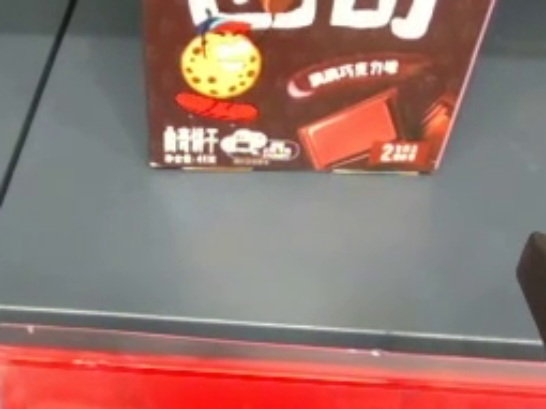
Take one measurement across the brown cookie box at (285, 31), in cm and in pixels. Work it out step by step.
Real span ≈ 8.7 cm
Endpoints: (144, 31), (482, 31)
Span in pixels = 482 - 144 = 338 px
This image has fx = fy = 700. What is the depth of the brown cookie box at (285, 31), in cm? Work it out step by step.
Depth = focal length × real span / span in pixels = 700 × 8.7 / 338 = 18.0 cm
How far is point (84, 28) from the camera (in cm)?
26.8
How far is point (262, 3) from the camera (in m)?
0.175
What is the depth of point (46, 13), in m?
0.274
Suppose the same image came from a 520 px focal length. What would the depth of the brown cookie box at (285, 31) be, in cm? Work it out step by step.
Depth = focal length × real span / span in pixels = 520 × 8.7 / 338 = 13.4 cm
